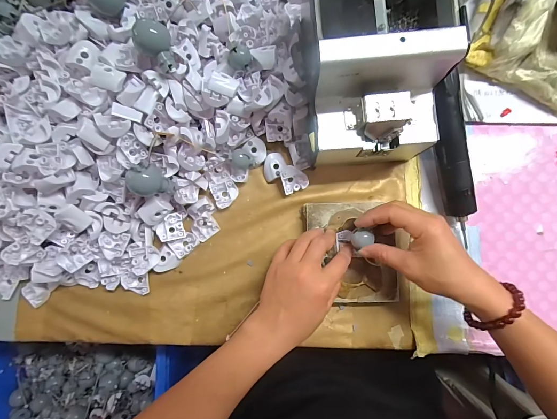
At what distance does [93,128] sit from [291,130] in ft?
0.706

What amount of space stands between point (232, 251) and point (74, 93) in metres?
0.242

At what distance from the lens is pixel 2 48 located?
330 millimetres

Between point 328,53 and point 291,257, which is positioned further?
point 291,257

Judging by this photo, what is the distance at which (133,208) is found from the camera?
35.4 cm

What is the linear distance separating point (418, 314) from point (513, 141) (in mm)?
254

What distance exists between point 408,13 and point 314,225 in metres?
0.247

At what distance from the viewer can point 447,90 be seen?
33.6 cm

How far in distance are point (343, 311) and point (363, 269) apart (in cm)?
6.1

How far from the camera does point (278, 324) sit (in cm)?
28.8

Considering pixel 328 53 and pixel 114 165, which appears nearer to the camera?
pixel 328 53

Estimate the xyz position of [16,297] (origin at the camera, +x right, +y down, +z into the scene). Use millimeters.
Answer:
(-343, 116, 393)

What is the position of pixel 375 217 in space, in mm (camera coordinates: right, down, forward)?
(94, 8, 293)

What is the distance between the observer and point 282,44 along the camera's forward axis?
1.198 ft

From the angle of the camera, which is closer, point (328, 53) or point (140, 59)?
point (328, 53)

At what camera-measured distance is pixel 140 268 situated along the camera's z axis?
36.2 cm

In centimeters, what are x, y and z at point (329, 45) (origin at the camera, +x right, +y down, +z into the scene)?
(4.3, -13.8, 25.5)

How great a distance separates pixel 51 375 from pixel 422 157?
85.1 centimetres

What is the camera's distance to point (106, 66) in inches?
12.91

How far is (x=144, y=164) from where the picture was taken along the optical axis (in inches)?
12.77

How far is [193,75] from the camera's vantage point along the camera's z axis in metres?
0.347

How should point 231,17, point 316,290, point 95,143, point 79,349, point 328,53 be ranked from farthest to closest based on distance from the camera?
1. point 79,349
2. point 231,17
3. point 95,143
4. point 316,290
5. point 328,53

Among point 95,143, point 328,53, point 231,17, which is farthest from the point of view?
point 231,17
